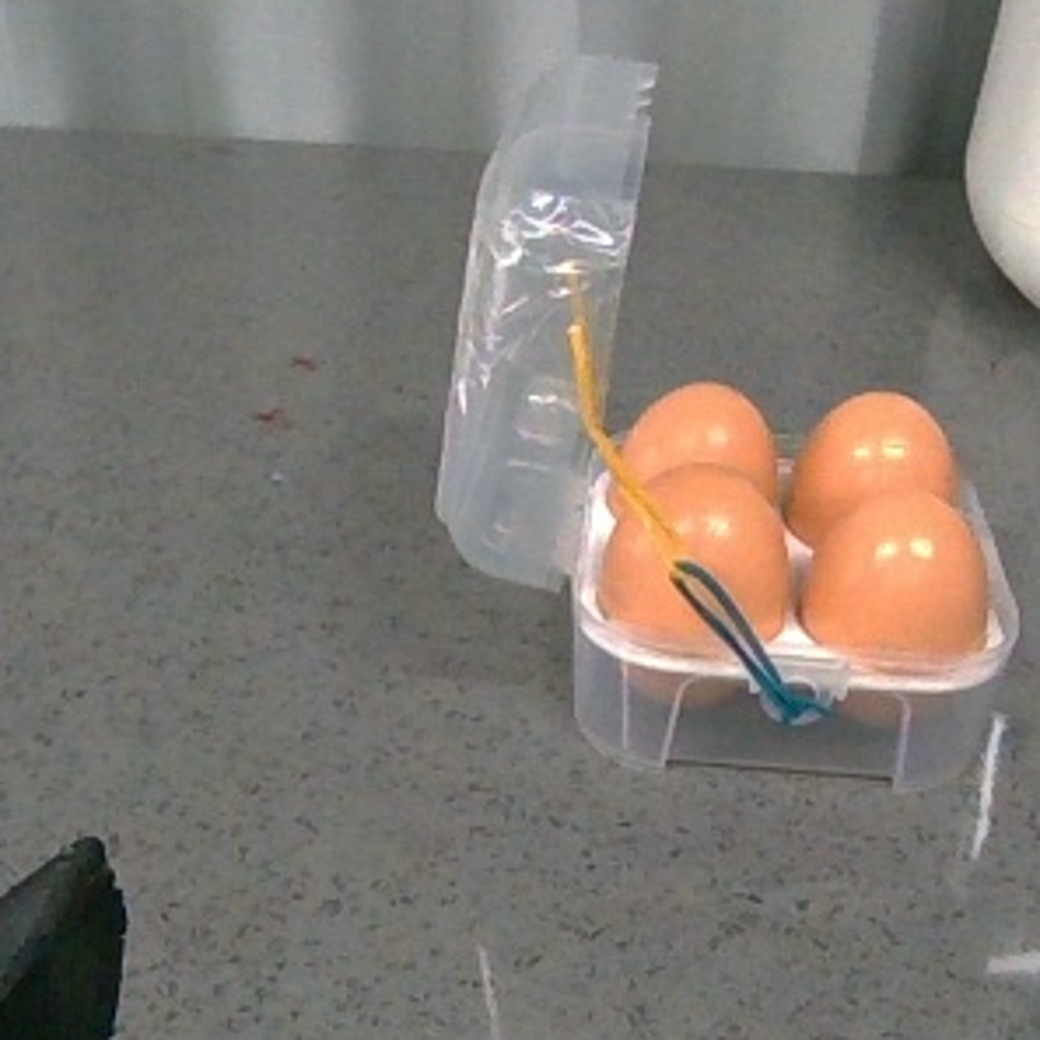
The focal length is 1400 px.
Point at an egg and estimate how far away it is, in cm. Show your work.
Pixel: (873, 446)
Endpoints: (791, 485), (944, 434)
Apparent size = √((944 − 791)² + (485 − 434)²) = 161 px
Actual size ≈ 3.8 cm
Depth = focal length × actual size / apparent size = 1400 × 3.8 / 161 = 33.0 cm
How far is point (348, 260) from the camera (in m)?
0.591
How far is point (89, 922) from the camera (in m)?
0.093
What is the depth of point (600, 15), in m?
0.710
